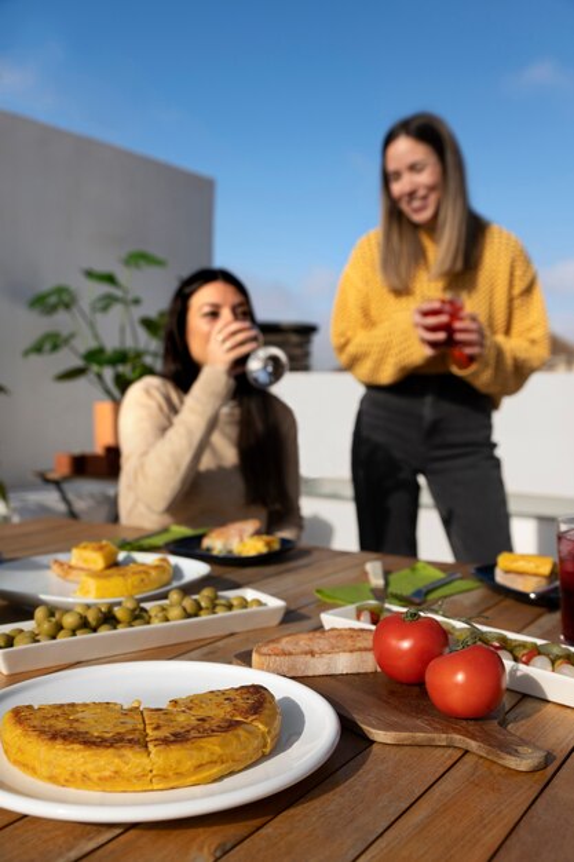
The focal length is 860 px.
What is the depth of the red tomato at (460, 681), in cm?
80.2
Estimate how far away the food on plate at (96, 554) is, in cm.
141.8
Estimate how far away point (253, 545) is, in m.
1.709
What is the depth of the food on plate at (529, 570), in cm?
144.0
